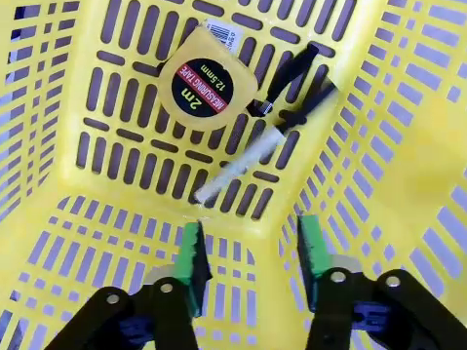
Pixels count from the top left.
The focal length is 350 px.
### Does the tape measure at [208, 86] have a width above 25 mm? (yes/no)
Yes

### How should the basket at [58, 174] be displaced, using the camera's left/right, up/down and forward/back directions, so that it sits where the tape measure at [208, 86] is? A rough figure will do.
Right by 125 mm, up by 63 mm and back by 41 mm

